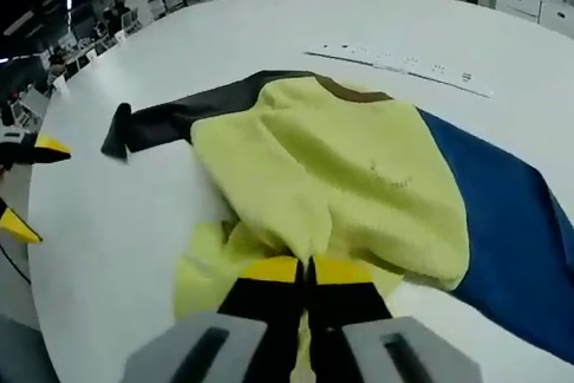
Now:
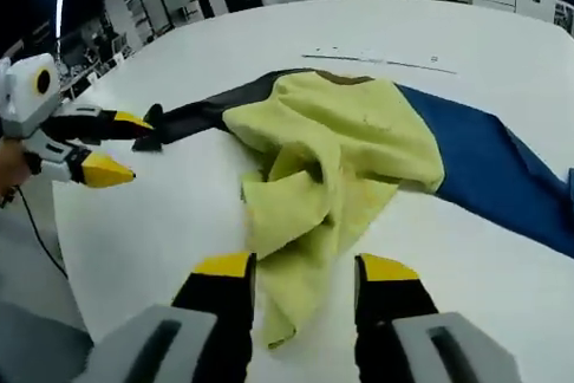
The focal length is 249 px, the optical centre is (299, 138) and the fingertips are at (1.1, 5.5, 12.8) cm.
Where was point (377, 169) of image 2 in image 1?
[378, 251]
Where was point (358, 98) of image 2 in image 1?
[367, 127]
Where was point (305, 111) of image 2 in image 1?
[290, 142]
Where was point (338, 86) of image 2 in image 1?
[343, 104]
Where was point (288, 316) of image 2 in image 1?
out of view
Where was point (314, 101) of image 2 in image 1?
[306, 125]
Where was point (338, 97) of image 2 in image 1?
[340, 122]
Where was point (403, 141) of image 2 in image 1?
[420, 206]
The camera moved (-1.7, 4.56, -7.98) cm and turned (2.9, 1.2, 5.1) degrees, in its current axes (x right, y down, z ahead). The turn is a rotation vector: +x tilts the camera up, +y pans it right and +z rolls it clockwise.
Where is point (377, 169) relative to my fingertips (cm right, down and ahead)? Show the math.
Match in image 1: (378, 251)
Lens distortion: too large to triangulate
Depth by eye ~ 21.5 cm
Right of the camera ~ 7.0 cm
Down from the camera ~ 2.8 cm
From the fingertips = (right, down, depth) - fingertips = (7.0, 2.8, 21.5) - (1.1, 5.5, 12.8) = (5.9, -2.7, 8.7) cm
If I closed now, would that point be between the fingertips? no
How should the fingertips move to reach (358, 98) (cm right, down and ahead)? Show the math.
Match in image 1: (367, 127)
Lens distortion: small
Without the rotation = (367, 127) rotated by (-2.9, -1.2, -5.1) degrees = (361, 134)
Disparity in y = 134 - 98 = 36 px
Pixels from centre = 134 - 138 = -4 px
Depth = (focal length * move down - pixels from centre * move ahead) / disparity = (249 * 4.56 - (-4) * (-7.98)) / 36 = (1135.44 - 31.92) / 36 = 1103.52 / 36 = 30.7 cm
Right of the camera ~ 7.5 cm
Down from the camera ~ -5.1 cm
From the fingertips = (right, down, depth) - fingertips = (7.5, -5.1, 30.7) - (1.1, 5.5, 12.8) = (6.4, -10.6, 17.9) cm
If I closed now, would that point be between the fingertips? no
